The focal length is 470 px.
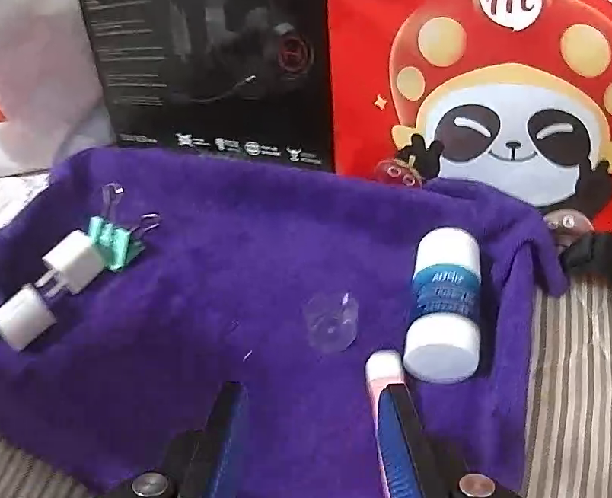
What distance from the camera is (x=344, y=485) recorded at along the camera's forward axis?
18.5 cm

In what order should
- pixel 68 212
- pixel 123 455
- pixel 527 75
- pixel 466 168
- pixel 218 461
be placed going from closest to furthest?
pixel 218 461 < pixel 123 455 < pixel 527 75 < pixel 466 168 < pixel 68 212

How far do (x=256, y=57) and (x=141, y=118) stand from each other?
13.0cm

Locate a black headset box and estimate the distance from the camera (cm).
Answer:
[213,34], 29.5 cm

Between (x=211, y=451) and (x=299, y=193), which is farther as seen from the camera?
(x=299, y=193)

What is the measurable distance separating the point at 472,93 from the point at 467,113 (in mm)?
13

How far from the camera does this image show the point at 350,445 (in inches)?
7.83

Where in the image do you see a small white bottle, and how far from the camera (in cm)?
[24,320], 23.7 cm

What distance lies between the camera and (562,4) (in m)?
0.189

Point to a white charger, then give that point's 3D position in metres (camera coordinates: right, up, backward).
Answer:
[76, 263], at (-0.143, -0.007, -0.267)

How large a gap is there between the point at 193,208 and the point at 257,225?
2.01 inches

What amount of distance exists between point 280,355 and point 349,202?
10.5 centimetres

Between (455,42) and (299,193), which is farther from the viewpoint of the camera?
(299,193)

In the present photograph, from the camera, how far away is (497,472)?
0.512ft

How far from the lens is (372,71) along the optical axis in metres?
0.259

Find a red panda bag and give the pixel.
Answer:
[525,11]

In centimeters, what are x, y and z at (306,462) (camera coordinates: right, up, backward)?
(0.0, -9.5, -19.4)

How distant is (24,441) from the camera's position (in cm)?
20.2

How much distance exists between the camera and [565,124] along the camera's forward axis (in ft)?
0.746

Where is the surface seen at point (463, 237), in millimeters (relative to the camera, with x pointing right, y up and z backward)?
(85, 6, -241)

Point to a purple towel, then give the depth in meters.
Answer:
(190, 369), 0.234 meters

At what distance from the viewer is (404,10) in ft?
0.746

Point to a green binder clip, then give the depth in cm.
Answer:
(114,244), 28.7 cm
